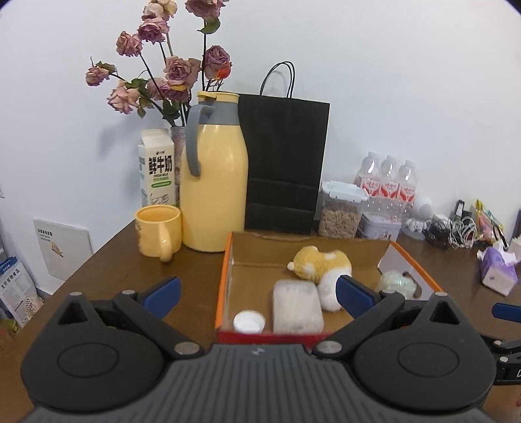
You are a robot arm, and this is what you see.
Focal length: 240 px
Question: Find the true width of the yellow thermos jug. In centimeters, please. Tell me briefly.
Answer: Just about 12.9 centimetres.

Question: What is the distance between the camera and the black paper bag? In centimeters, please. Tell me briefly.
Answer: Roughly 53.2 centimetres.

Question: Which one is farther, camera-wise: the toy at <310, 265> or the milk carton? Answer in a sentence.
Answer: The milk carton is more distant.

